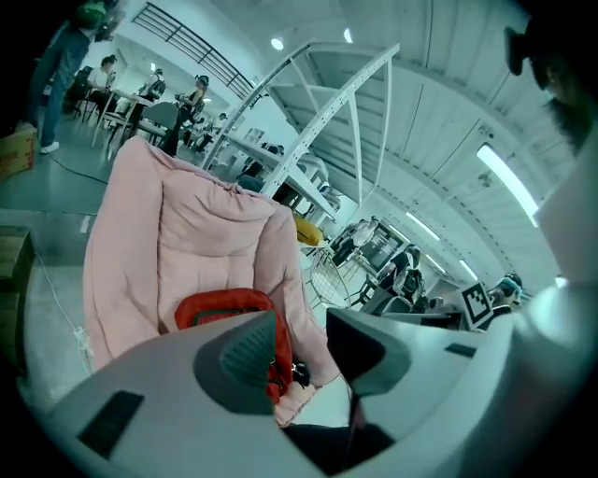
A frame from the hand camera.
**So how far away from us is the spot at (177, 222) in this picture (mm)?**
288 mm

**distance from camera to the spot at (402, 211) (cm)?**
369.9 cm

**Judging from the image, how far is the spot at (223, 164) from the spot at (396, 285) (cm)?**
338.6 cm

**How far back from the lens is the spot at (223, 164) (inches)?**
94.1 in

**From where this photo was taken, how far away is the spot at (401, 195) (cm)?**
348.0 cm

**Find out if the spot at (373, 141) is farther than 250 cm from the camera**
Nope

